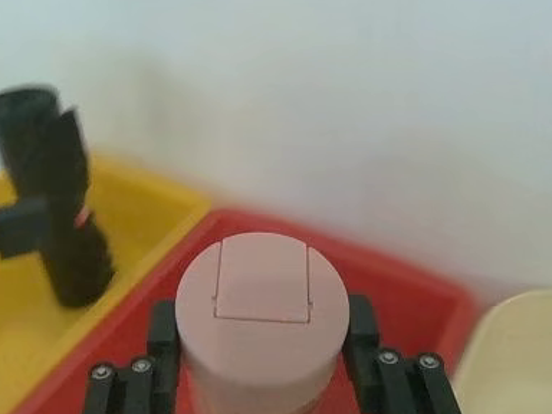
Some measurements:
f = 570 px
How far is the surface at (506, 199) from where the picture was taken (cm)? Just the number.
30.7
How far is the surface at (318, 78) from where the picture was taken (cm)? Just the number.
30.9
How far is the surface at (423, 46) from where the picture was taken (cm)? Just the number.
27.6
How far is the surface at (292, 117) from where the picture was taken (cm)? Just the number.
33.0
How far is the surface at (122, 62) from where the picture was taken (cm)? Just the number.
36.1
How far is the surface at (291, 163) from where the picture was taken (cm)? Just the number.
35.1
